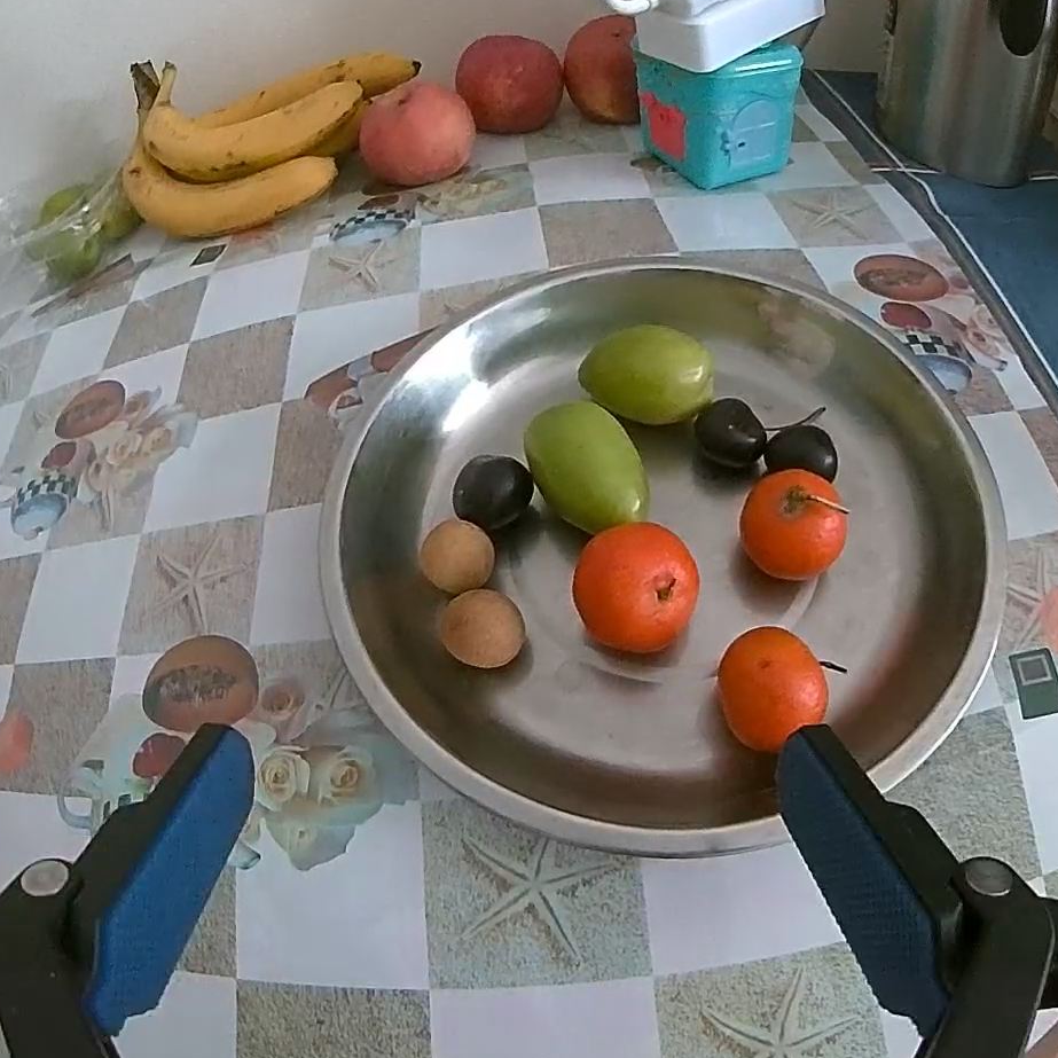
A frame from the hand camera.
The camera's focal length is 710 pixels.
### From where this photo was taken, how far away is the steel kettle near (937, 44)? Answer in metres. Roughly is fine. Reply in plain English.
The distance from the camera to the steel kettle near (937, 44) is 0.30 m.

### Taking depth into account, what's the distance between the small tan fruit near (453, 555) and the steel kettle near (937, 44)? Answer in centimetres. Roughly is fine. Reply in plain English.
The real-world distance between the small tan fruit near (453, 555) and the steel kettle near (937, 44) is approximately 44 cm.

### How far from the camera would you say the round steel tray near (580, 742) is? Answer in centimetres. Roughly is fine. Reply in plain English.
In this image, the depth of the round steel tray near (580, 742) is roughly 21 cm.

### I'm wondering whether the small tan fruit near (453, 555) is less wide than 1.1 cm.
nope

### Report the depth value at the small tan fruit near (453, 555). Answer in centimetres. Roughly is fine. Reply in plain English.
The small tan fruit near (453, 555) sits 23 cm from the camera.

